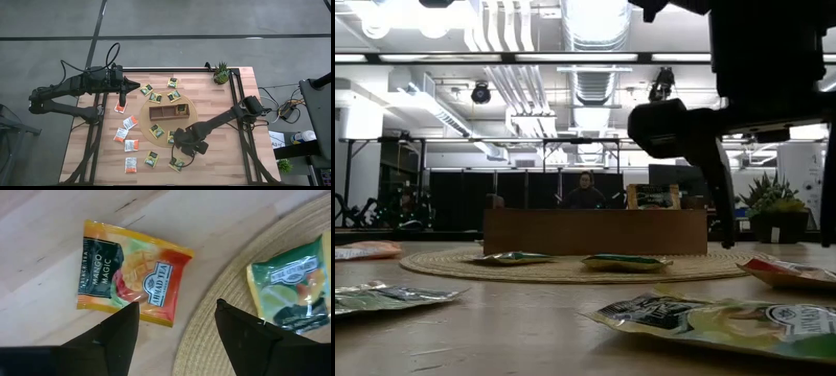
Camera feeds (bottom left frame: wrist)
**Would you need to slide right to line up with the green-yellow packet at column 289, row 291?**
yes

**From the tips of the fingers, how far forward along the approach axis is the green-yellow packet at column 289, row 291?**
approximately 0.023 m

